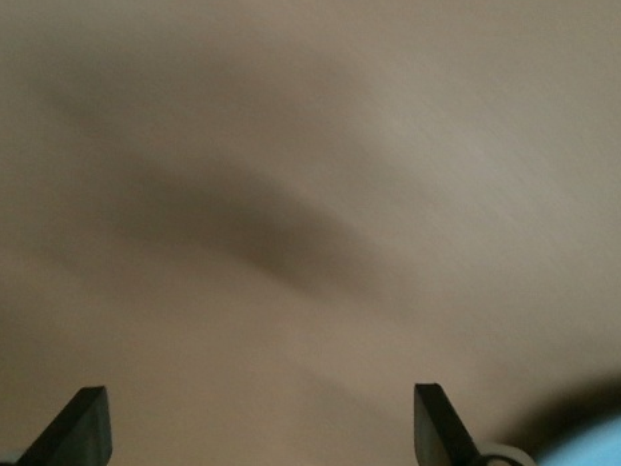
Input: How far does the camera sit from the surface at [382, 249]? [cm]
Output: 23.6 cm
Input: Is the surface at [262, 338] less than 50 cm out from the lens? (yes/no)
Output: yes
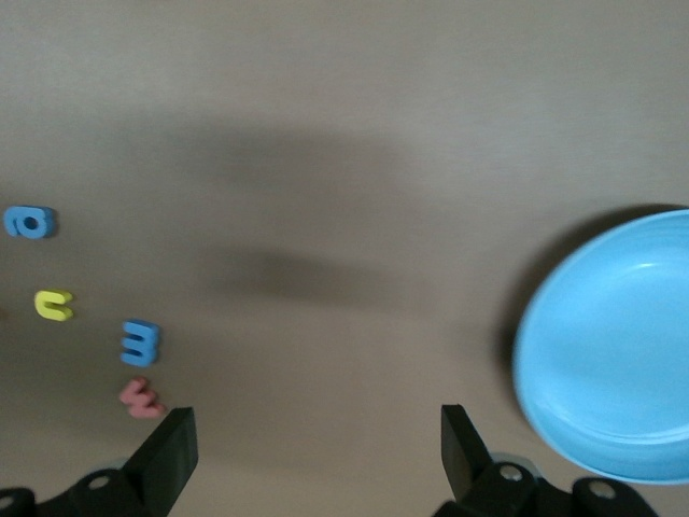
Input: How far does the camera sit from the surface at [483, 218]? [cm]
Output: 28.1 cm
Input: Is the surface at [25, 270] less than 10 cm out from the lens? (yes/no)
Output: no
